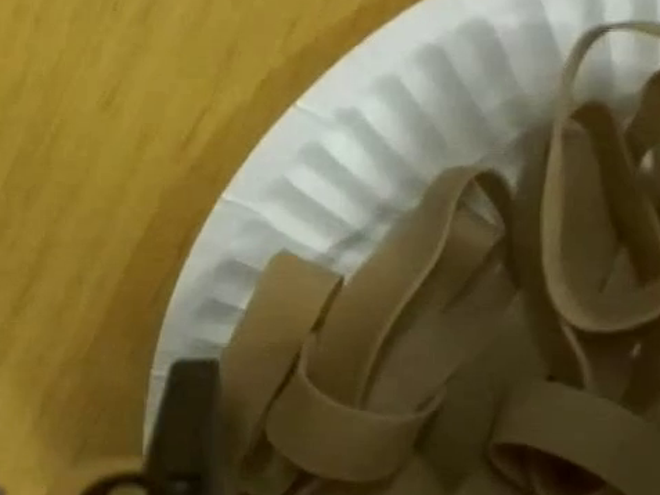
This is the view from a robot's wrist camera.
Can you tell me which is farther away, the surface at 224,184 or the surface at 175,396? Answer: Probably the surface at 224,184.
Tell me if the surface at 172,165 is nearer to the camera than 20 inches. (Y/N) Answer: Y
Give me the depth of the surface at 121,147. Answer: Approximately 8.1 inches.
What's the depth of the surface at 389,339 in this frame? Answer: It's about 7.3 inches away.
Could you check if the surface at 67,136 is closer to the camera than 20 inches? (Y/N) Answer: Y
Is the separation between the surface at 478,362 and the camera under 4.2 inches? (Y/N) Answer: N
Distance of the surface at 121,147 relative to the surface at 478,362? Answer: They're about 3.3 inches apart.
